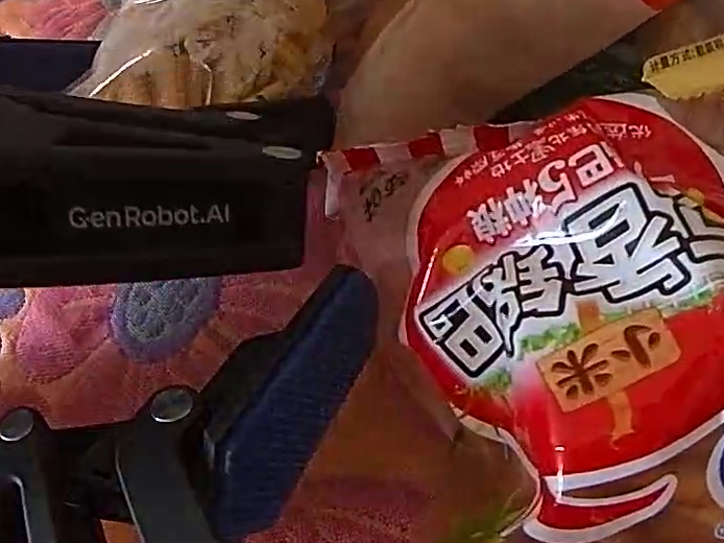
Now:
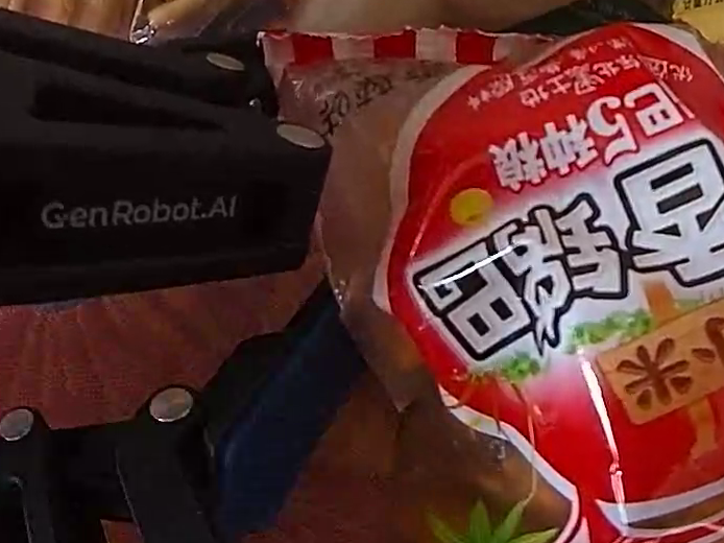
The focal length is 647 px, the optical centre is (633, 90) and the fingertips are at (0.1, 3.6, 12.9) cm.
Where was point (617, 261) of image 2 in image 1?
[559, 287]
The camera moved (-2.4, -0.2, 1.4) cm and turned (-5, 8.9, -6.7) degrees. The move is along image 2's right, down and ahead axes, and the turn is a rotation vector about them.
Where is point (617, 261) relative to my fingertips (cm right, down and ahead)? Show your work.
Same point in image 1: (559, 287)
Lens distortion: small
Corrected for the turn = (559, 287) rotated by (5, -8.9, 6.7) degrees = (438, 216)
Parallax in x = 438 - 617 = -179 px
Pixels from centre = 438 - 633 = -195 px
Depth = (focal length · move right - pixels from centre · move ahead) / parallax = (647 · (-2.4) - (-195) · 1.4) / (-179) = (-1552.8 - (-273)) / (-179) = -1279.8 / (-179) = 7.1 cm
Right of the camera = (x - centre x) · depth / focal length = (617 - 633) · 7.1 / 647 = -0.2 cm
Down from the camera = (y - centre y) · depth / focal length = (261 - 90) · 7.1 / 647 = 1.9 cm
From the fingertips = (right, down, depth) - fingertips = (-0.2, 1.9, 7.1) - (0.1, 3.6, 12.9) = (-0.3, -1.7, -5.8) cm
Would the fingertips close on that exact spot? no
